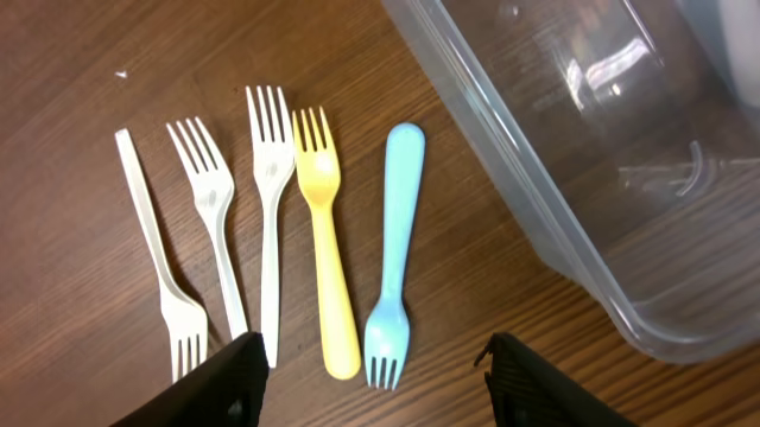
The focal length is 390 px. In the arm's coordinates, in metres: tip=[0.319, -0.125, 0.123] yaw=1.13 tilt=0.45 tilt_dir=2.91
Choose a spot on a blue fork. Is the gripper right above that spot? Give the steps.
Blue fork: pixel (386, 332)
Spot straight below the gripper: (400, 269)
Error right in the picture ~ -0.008 m
Error up in the picture ~ -0.036 m
Picture right, in the arm's axes = (cos(yaw), sin(yaw)) = (cos(1.13), sin(1.13)) = (0.427, 0.904)
Picture up, in the arm's axes = (-sin(yaw), cos(yaw)) = (-0.904, 0.427)
Move = error right * picture right + error up * picture up = -0.008 * (0.427, 0.904) + (-0.036) * (-0.904, 0.427) = (0.029, -0.023) m
New position = tip + move = (0.319, -0.125) + (0.029, -0.023) = (0.348, -0.148) m
Length of the move = sqrt(0.029**2 + (-0.023)**2) = 0.037 m
Lined up (within 0.02 m)? 0.037 >= 0.02, so no
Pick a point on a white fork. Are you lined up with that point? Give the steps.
White fork: pixel (209, 176)
Spot straight below the gripper: (400, 269)
Error right in the picture ~ -0.117 m
Error up in the picture ~ 0.054 m
Picture right, in the arm's axes = (cos(yaw), sin(yaw)) = (cos(1.13), sin(1.13)) = (0.427, 0.904)
Picture up, in the arm's axes = (-sin(yaw), cos(yaw)) = (-0.904, 0.427)
Move = error right * picture right + error up * picture up = -0.117 * (0.427, 0.904) + 0.054 * (-0.904, 0.427) = (-0.099, -0.083) m
New position = tip + move = (0.319, -0.125) + (-0.099, -0.083) = (0.220, -0.208) m
Length of the move = sqrt((-0.099)**2 + (-0.083)**2) = 0.129 m
Lined up (within 0.02 m)? 0.129 >= 0.02, so no
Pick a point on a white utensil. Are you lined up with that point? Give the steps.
White utensil: pixel (183, 313)
Spot straight below the gripper: (400, 269)
Error right in the picture ~ -0.134 m
Error up in the picture ~ -0.031 m
Picture right, in the arm's axes = (cos(yaw), sin(yaw)) = (cos(1.13), sin(1.13)) = (0.427, 0.904)
Picture up, in the arm's axes = (-sin(yaw), cos(yaw)) = (-0.904, 0.427)
Move = error right * picture right + error up * picture up = -0.134 * (0.427, 0.904) + (-0.031) * (-0.904, 0.427) = (-0.029, -0.134) m
New position = tip + move = (0.319, -0.125) + (-0.029, -0.134) = (0.290, -0.259) m
Length of the move = sqrt((-0.029)**2 + (-0.134)**2) = 0.137 m
Lined up (within 0.02 m)? 0.137 >= 0.02, so no
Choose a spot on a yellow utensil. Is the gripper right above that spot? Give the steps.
Yellow utensil: pixel (317, 166)
Spot straight below the gripper: (400, 269)
Error right in the picture ~ -0.049 m
Error up in the picture ~ 0.060 m
Picture right, in the arm's axes = (cos(yaw), sin(yaw)) = (cos(1.13), sin(1.13)) = (0.427, 0.904)
Picture up, in the arm's axes = (-sin(yaw), cos(yaw)) = (-0.904, 0.427)
Move = error right * picture right + error up * picture up = -0.049 * (0.427, 0.904) + 0.060 * (-0.904, 0.427) = (-0.075, -0.019) m
New position = tip + move = (0.319, -0.125) + (-0.075, -0.019) = (0.244, -0.144) m
Length of the move = sqrt((-0.075)**2 + (-0.019)**2) = 0.077 m
Lined up (within 0.02 m)? 0.077 >= 0.02, so no
